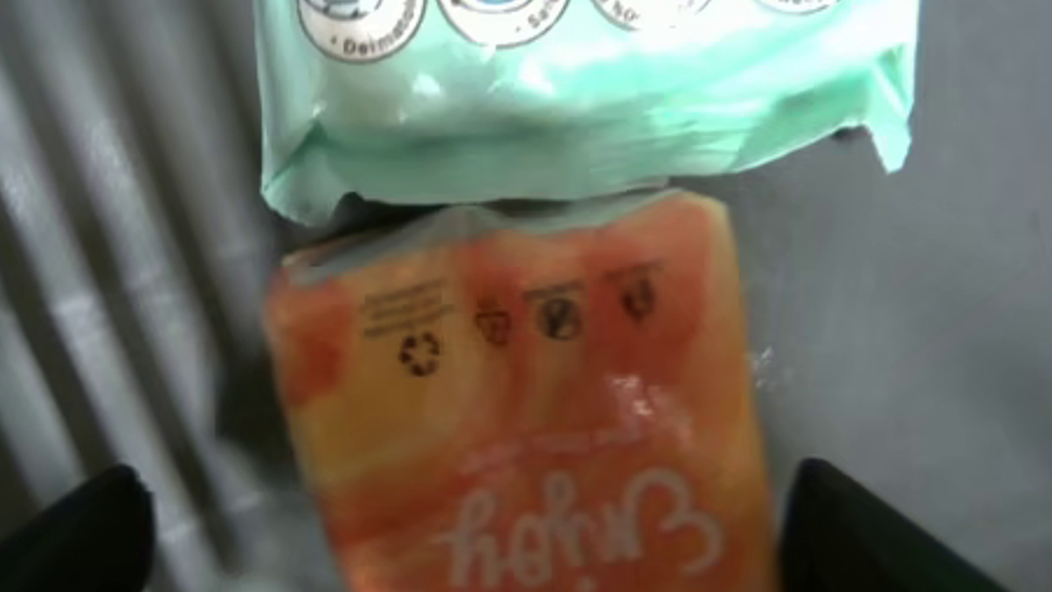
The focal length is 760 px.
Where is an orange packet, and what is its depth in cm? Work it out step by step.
Position in the image: (510, 352)
Opposite edges: (300, 455), (755, 422)
Size in pixels = √((755 − 300)² + (455 − 422)²) = 456 px
Physical size ≈ 4.9 cm
Depth = focal length × physical size / size in pixels = 760 × 4.9 / 456 = 8.2 cm
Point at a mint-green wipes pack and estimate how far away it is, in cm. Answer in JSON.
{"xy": [587, 3], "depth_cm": 8.1}
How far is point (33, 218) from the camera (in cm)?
10.5
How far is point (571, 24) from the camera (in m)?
0.082
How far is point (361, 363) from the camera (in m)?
0.079
